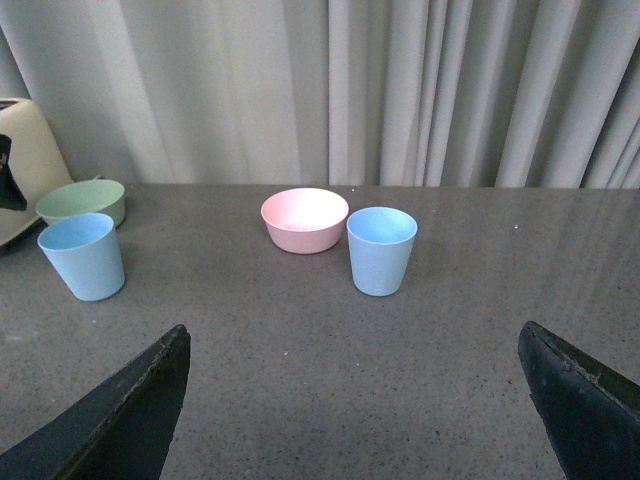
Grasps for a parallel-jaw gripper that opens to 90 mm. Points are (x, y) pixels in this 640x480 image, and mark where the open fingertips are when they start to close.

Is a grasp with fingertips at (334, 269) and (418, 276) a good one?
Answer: No

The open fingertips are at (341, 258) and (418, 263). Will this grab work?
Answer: Yes

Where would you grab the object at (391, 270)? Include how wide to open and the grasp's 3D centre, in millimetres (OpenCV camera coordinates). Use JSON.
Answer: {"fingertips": [[337, 256], [419, 265]], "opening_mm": 90, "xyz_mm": [63, 18, 436]}

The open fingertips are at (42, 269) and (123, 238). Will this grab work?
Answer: Yes

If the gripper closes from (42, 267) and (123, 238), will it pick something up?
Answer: Yes

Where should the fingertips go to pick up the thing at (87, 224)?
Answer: [[41, 266], [125, 240]]

